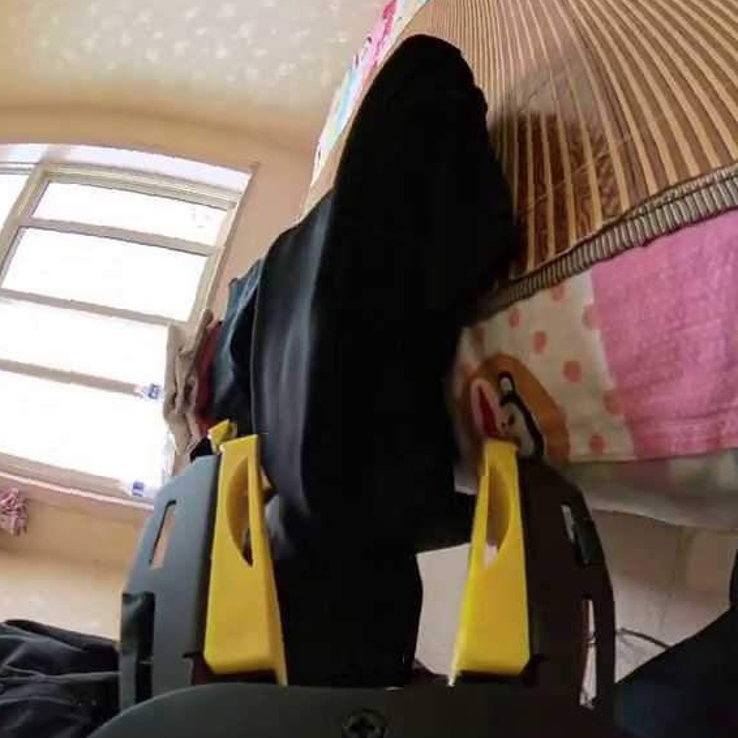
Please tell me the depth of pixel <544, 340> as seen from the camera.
It's 17.0 centimetres away.
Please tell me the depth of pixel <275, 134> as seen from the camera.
It's 208.4 centimetres away.
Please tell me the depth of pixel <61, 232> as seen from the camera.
It's 179.1 centimetres away.
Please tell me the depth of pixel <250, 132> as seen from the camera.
It's 207.1 centimetres away.
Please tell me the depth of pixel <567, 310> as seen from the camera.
It's 15.5 centimetres away.
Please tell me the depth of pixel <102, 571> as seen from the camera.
It's 139.1 centimetres away.
